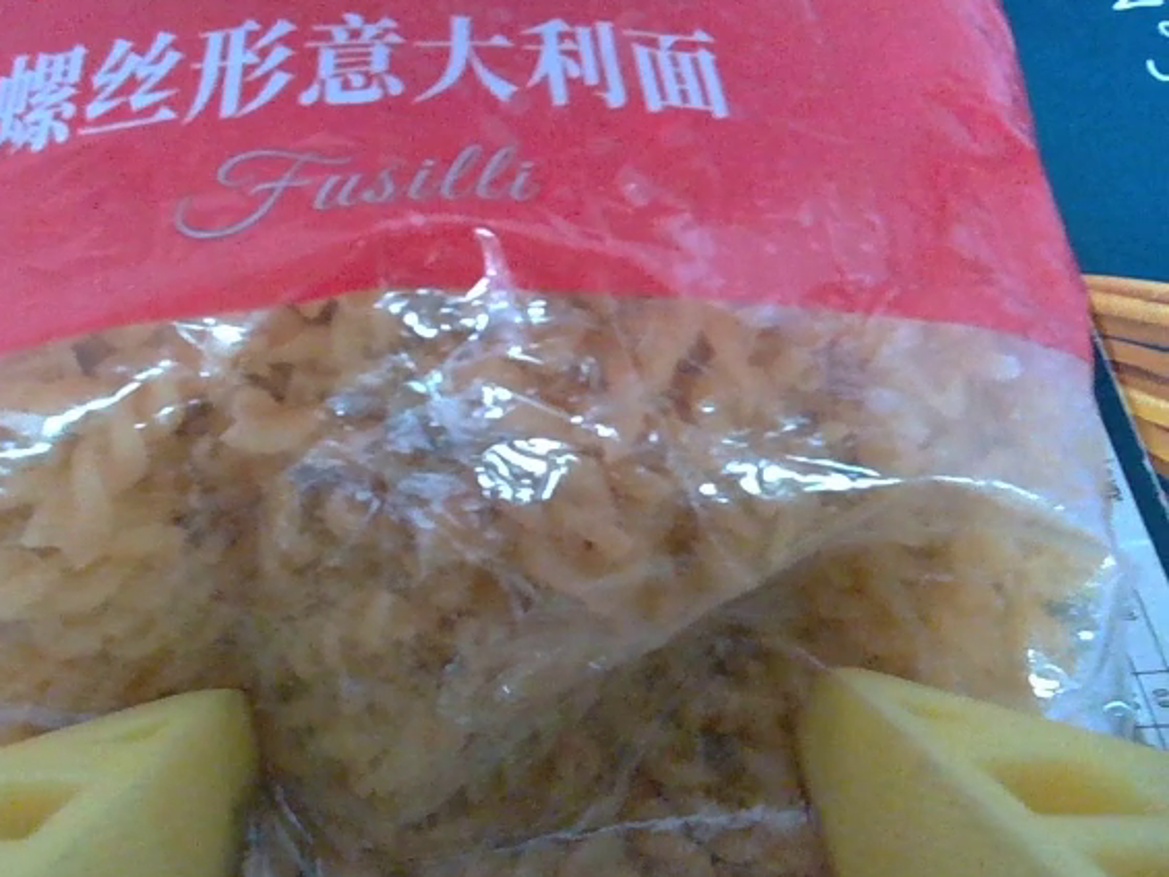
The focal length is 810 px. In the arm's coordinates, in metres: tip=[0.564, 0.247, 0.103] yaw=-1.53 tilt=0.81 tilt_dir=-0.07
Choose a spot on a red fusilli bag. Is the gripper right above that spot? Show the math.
Red fusilli bag: pixel (466, 317)
Where the gripper would land: (527, 716)
Error right in the image ~ -0.009 m
Error up in the image ~ 0.035 m
Image right, in the arm's axes = (cos(yaw), sin(yaw)) = (cos(-1.53), sin(-1.53)) = (0.041, -0.999)
Image up, in the arm's axes = (-sin(yaw), cos(yaw)) = (0.999, 0.041)
Move = error right * image right + error up * image up = -0.009 * (0.041, -0.999) + 0.035 * (0.999, 0.041) = (0.035, 0.010) m
New position = tip + move = (0.564, 0.247) + (0.035, 0.010) = (0.599, 0.257) m
Length of the move = sqrt(0.035**2 + 0.010**2) = 0.036 m
Lined up (within 0.02 m)? 0.036 >= 0.02, so no
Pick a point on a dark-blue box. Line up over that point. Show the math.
Dark-blue box: pixel (1087, 69)
Where the gripper would land: (527, 716)
Error right in the image ~ 0.087 m
Error up in the image ~ 0.090 m
Image right, in the arm's axes = (cos(yaw), sin(yaw)) = (cos(-1.53), sin(-1.53)) = (0.041, -0.999)
Image up, in the arm's axes = (-sin(yaw), cos(yaw)) = (0.999, 0.041)
Move = error right * image right + error up * image up = 0.087 * (0.041, -0.999) + 0.090 * (0.999, 0.041) = (0.093, -0.083) m
New position = tip + move = (0.564, 0.247) + (0.093, -0.083) = (0.657, 0.164) m
Length of the move = sqrt(0.093**2 + (-0.083)**2) = 0.125 m
Lined up before the move (within 0.02 m)? 0.125 >= 0.02, so no
